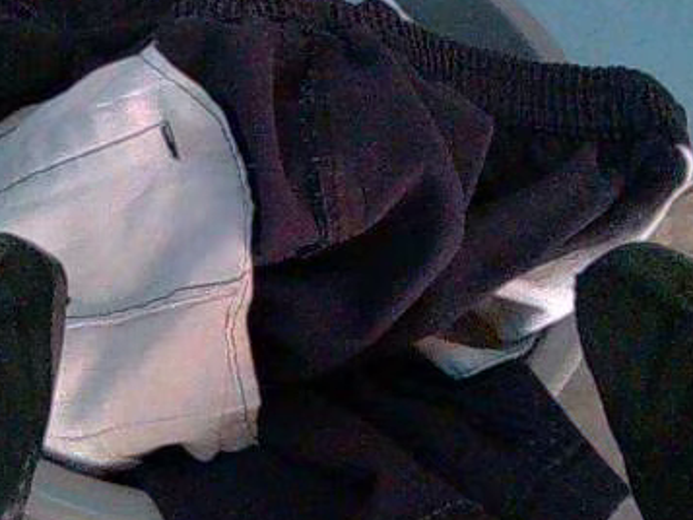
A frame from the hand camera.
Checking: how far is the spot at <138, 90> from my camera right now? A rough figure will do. In this image, the depth of the spot at <138, 90> is roughly 234 millimeters.
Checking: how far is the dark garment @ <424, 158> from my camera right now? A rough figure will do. In this image, the depth of the dark garment @ <424, 158> is roughly 218 millimeters.
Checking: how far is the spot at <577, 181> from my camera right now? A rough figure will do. In this image, the depth of the spot at <577, 181> is roughly 255 millimeters.
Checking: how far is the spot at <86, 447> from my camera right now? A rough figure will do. In this image, the depth of the spot at <86, 447> is roughly 219 millimeters.
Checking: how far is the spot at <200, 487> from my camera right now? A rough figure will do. In this image, the depth of the spot at <200, 487> is roughly 218 millimeters.
